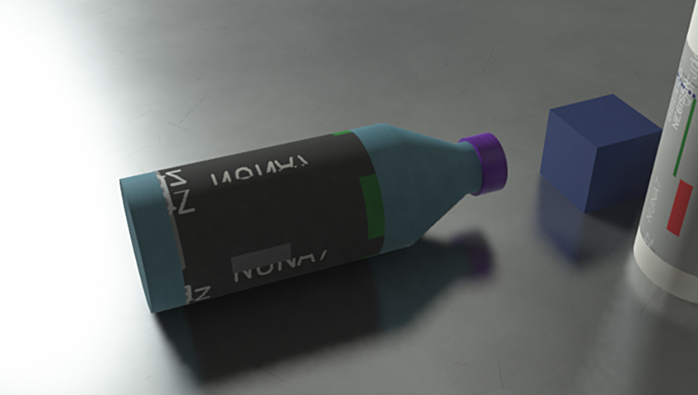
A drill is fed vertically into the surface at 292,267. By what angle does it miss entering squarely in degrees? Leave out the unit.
71
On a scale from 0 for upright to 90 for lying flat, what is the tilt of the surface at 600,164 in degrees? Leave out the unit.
0
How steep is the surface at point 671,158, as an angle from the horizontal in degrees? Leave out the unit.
90
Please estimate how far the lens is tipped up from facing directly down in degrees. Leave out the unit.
54
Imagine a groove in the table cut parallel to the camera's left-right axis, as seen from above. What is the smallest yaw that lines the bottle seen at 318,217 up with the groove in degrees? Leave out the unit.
22
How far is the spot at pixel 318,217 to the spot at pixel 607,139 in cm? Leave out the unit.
15.8
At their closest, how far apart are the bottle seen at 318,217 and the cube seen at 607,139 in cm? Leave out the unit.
4.4
